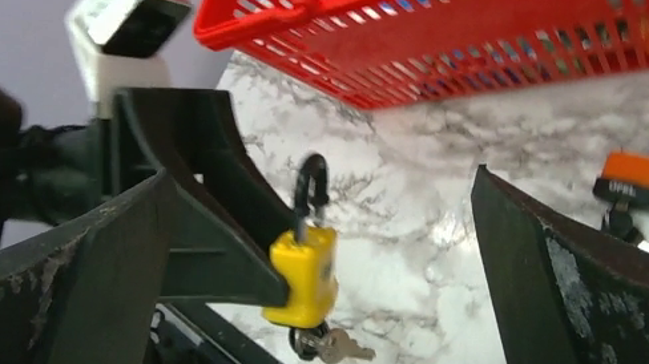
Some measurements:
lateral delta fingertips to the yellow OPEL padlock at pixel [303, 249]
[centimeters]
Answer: left by 1.2 centimeters
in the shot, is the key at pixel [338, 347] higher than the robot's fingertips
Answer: no
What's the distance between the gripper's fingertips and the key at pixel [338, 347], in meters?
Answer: ~0.151 meters
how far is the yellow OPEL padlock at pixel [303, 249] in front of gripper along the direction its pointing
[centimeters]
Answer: ~2.5 centimeters
